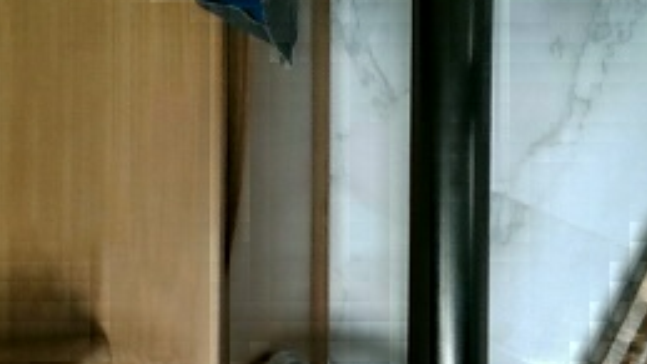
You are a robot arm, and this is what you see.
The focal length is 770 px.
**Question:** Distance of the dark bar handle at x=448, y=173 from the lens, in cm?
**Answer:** 19.9

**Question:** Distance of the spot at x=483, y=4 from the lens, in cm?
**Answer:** 20.1

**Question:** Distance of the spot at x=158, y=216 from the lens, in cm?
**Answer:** 16.5

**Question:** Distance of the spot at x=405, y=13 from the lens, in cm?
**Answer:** 28.4

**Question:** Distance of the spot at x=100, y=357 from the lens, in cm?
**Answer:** 16.2

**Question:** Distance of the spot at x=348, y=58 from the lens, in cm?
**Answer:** 28.6

